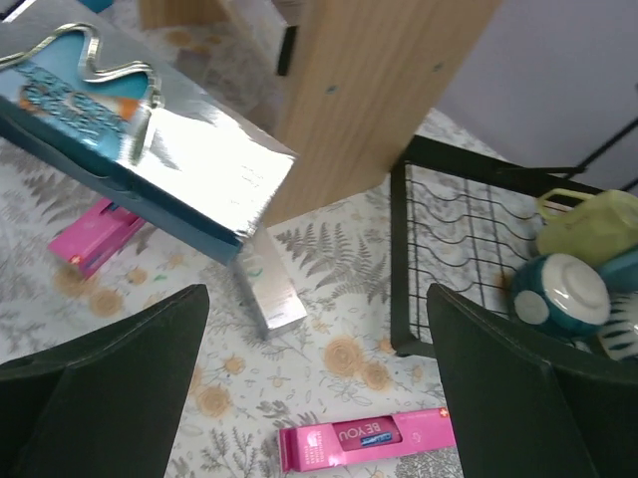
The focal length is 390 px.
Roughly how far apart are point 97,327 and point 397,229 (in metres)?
0.34

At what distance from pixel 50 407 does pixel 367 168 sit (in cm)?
45.6

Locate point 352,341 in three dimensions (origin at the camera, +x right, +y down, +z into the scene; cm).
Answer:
(3.7, 11.0, 44.1)

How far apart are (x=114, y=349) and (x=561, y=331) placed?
497 millimetres

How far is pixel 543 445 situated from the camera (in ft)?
0.23

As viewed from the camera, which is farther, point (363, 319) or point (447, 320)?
point (363, 319)

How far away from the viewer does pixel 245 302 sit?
16.90 inches

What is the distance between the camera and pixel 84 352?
8.2cm

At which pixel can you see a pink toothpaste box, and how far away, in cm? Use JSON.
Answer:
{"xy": [368, 441], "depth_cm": 36.6}

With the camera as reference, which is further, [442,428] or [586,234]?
[586,234]

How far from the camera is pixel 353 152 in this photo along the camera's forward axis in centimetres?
43.3

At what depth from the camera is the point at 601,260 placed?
0.50 metres

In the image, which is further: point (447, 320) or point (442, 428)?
point (442, 428)

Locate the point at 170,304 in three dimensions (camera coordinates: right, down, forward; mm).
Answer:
(-45, 18, 118)

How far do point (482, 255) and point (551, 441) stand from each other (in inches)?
19.51

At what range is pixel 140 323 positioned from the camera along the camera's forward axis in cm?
10.1

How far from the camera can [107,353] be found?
8.2 centimetres

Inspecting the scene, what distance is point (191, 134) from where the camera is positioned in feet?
0.49
